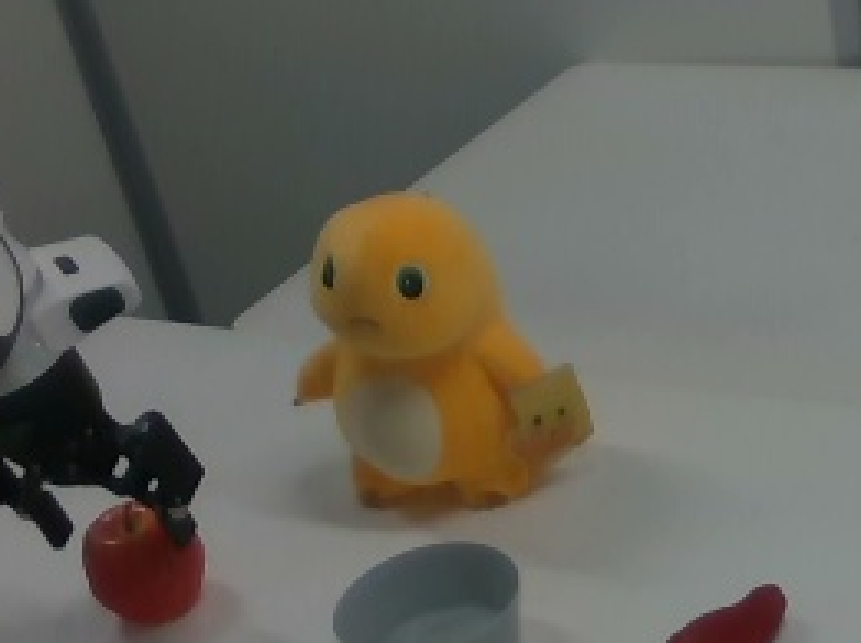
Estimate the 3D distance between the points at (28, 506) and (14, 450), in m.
0.09
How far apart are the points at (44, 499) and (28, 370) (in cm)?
16.7
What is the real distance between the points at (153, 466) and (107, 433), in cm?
3.6
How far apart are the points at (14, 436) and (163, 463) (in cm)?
9.0
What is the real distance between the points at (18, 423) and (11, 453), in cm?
2.9
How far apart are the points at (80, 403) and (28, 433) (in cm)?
3.6
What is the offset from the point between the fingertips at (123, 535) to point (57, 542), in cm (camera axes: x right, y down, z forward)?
-4.4, 0.4, 0.1
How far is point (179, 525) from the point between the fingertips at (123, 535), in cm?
5.5
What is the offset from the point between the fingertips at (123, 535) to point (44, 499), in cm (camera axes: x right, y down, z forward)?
-4.9, -2.4, -1.0
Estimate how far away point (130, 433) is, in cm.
124.4
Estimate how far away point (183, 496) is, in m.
1.27
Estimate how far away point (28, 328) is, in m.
1.17
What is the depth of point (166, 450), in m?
1.26
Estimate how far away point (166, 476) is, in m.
1.26
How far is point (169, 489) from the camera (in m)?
1.27
